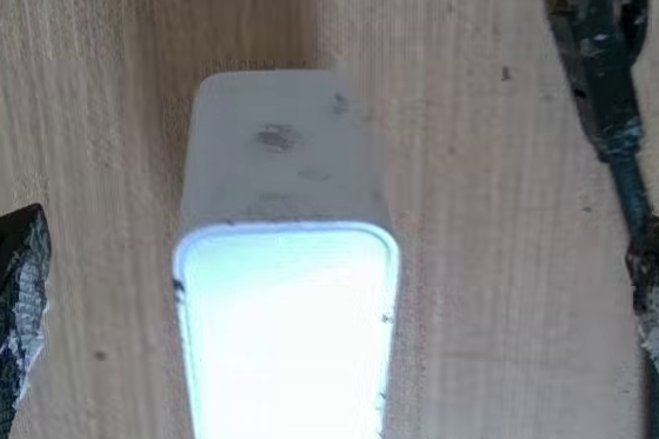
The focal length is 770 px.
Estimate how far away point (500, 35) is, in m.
0.144
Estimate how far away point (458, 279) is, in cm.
16.4
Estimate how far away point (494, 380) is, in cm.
17.2
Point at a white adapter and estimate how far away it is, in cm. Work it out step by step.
Pixel: (288, 255)
Edges: (175, 284), (397, 284)
Apparent size = 397 − 175 = 222 px
Physical size ≈ 2.8 cm
Distance from the camera = focal length × physical size / apparent size = 770 × 2.8 / 222 = 9.7 cm
